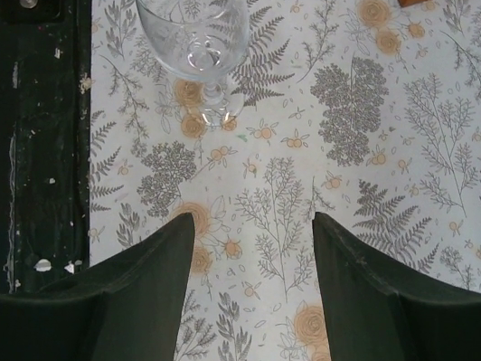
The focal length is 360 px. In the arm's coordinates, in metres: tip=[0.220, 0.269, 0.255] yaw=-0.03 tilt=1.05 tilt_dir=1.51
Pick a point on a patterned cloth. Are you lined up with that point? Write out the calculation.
Patterned cloth: at (393, 120)
Going straight down, the gripper lands at: (245, 231)
Offset right in the picture ≈ 0.168 m
Offset up in the picture ≈ 0.126 m
Picture right, in the arm's axes = (cos(yaw), sin(yaw)) = (cos(-0.03), sin(-0.03)) = (1.000, -0.030)
Picture up, in the arm's axes = (-sin(yaw), cos(yaw)) = (0.030, 1.000)
Move = offset right × picture right + offset up × picture up = 0.168 × (1.000, -0.030) + 0.126 × (0.030, 1.000) = (0.172, 0.121) m
New position = tip + move = (0.220, 0.269) + (0.172, 0.121) = (0.392, 0.390) m
Distance to move = √(0.172² + 0.121²) = 0.210 m
Lined up (within 0.02 m)? 0.210 ≥ 0.02, so no
